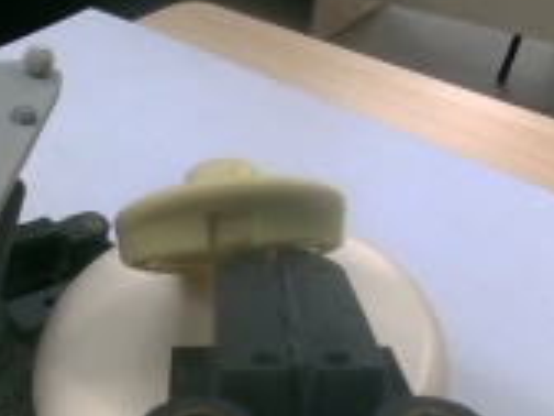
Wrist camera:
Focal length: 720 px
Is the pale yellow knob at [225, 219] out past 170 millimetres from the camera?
No

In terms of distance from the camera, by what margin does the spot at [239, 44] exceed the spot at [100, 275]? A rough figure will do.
The gap is 410 millimetres.

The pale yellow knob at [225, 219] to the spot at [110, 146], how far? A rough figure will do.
It comes to 314 millimetres.

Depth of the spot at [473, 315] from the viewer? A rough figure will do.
292 millimetres, roughly.

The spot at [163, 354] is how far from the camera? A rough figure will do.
Close to 106 millimetres.

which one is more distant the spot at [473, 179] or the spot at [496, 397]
The spot at [473, 179], I'd say.

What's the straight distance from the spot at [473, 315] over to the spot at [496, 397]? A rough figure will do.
Estimated: 41 millimetres.

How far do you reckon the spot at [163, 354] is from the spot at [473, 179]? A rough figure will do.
Just about 286 millimetres.

